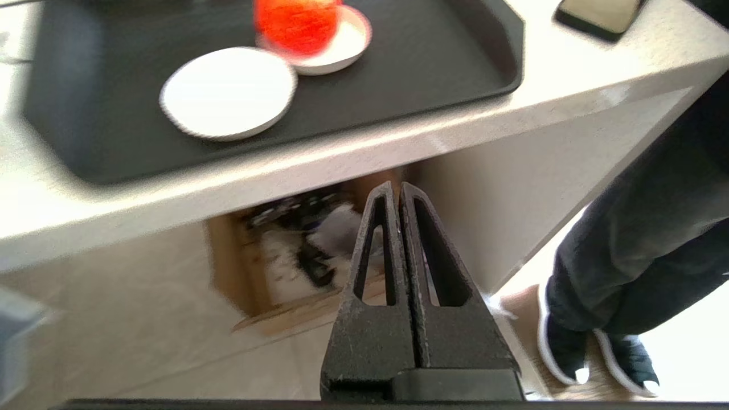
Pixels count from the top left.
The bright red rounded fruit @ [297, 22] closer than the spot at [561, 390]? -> Yes
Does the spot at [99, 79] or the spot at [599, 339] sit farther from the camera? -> The spot at [599, 339]
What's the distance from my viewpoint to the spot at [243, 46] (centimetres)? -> 35.6 cm
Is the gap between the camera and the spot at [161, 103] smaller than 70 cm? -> Yes
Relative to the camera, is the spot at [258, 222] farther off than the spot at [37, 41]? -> Yes
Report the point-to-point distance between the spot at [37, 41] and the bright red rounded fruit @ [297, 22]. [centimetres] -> 22.2 cm
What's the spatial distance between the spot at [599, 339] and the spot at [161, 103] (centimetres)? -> 125.8 cm
